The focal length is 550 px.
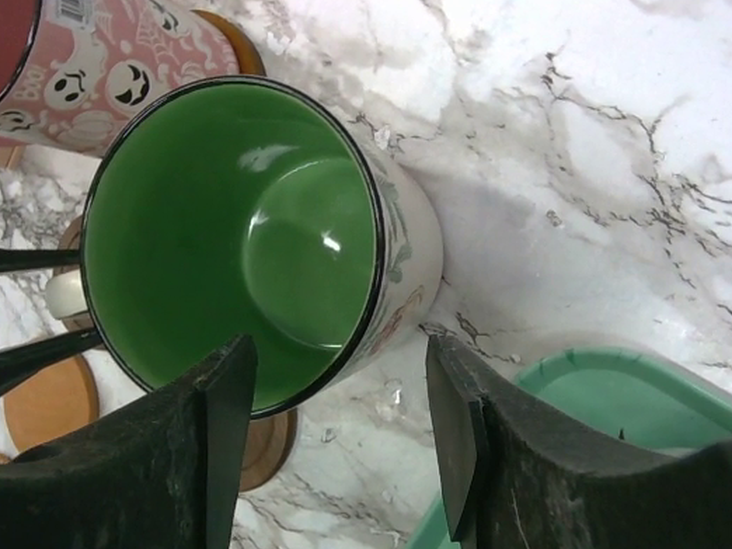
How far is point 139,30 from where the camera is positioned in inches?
9.00

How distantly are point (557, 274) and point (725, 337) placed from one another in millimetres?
66

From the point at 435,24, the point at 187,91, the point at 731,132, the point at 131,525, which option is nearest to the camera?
the point at 131,525

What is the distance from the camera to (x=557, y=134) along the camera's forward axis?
0.24 meters

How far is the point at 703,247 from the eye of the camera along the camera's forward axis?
21.3 cm

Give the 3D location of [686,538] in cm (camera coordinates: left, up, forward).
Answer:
(-2.2, -1.8, 3.7)

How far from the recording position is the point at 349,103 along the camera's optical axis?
0.915 ft

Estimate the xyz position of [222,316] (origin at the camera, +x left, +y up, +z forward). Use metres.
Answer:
(0.061, -0.018, 0.233)

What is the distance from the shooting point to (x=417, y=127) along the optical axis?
0.26 metres

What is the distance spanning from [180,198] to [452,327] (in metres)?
0.13

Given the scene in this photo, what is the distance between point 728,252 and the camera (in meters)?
0.21

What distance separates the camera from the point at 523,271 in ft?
0.79

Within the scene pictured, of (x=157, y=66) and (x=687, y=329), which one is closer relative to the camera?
(x=687, y=329)

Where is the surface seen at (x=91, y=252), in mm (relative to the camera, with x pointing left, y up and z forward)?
(91, 7, 182)

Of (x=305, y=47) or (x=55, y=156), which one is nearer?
(x=305, y=47)

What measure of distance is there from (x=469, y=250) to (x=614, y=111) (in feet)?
0.27

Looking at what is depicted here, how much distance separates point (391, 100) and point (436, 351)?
176mm

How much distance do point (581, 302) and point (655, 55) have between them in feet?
0.34

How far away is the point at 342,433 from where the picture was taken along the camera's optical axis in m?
0.28

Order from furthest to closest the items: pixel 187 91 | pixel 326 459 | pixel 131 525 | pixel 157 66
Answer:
pixel 326 459 > pixel 157 66 > pixel 187 91 > pixel 131 525

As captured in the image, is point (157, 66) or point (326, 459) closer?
point (157, 66)

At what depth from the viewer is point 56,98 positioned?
21.1 centimetres

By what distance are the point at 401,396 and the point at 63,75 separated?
0.20m
